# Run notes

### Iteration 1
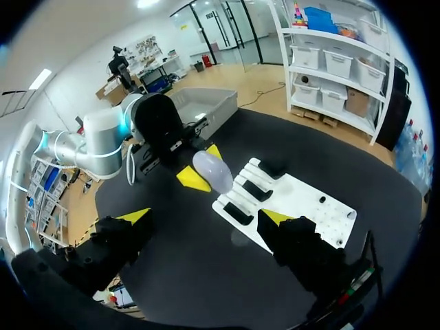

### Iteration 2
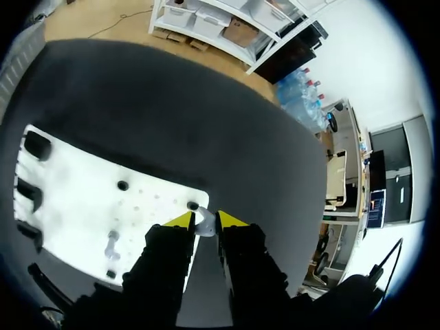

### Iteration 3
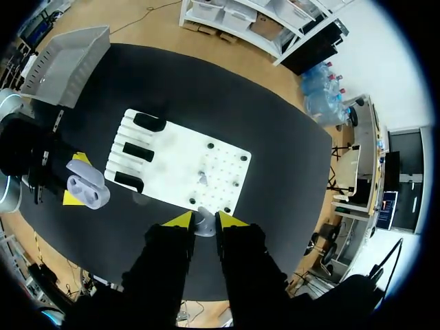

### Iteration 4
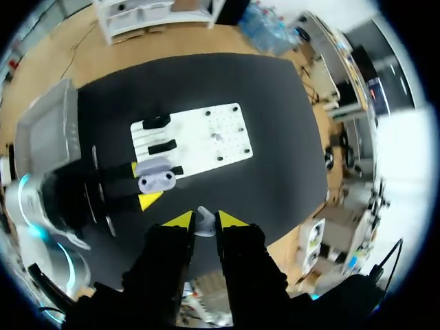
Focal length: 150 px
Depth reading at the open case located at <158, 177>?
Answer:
0.175 m
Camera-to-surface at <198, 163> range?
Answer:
0.355 m
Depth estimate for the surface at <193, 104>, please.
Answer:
0.361 m
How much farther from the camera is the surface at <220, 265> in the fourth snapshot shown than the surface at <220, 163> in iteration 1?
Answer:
0.216 m
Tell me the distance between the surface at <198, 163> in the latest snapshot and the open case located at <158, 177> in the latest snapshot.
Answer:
0.184 m
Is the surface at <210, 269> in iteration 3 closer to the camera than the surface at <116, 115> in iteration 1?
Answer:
No
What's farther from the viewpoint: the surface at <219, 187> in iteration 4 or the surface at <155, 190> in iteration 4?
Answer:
The surface at <219, 187> in iteration 4
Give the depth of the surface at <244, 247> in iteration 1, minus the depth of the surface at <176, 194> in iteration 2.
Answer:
0.080 m
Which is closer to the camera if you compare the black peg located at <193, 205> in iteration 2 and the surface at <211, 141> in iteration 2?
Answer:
The black peg located at <193, 205> in iteration 2
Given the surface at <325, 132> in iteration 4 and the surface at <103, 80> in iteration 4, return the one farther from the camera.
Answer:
The surface at <325, 132> in iteration 4
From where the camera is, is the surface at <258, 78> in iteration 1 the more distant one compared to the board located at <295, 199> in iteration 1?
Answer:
Yes
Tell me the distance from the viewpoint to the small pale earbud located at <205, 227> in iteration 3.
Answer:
0.092 m
